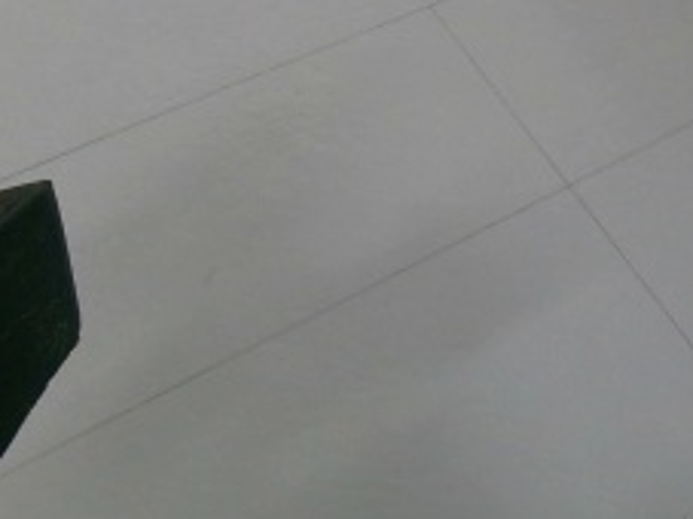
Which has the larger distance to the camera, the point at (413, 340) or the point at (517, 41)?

point at (517, 41)

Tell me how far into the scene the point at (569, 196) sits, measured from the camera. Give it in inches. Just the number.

9.0

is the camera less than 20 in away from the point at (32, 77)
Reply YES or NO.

YES

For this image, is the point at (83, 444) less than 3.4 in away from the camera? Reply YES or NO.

NO

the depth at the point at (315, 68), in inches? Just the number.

9.7

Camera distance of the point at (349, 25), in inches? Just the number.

10.1

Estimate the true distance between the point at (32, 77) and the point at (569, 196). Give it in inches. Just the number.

7.8

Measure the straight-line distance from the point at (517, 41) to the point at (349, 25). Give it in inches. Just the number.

2.6

